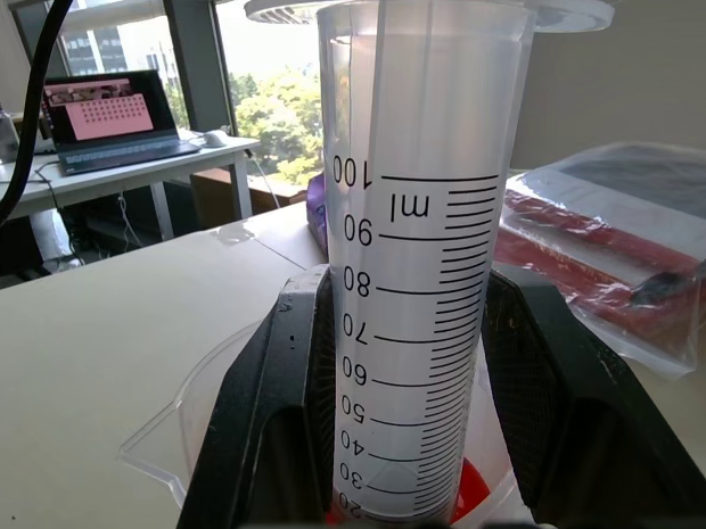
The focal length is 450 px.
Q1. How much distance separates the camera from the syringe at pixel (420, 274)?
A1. Roughly 7.7 cm from the viewpoint.

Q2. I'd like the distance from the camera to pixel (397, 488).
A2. I'd estimate 9.7 cm.

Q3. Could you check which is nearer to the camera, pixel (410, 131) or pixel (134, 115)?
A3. Pixel (410, 131), by the look of it.

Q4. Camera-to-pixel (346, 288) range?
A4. Its depth is about 8.5 cm.

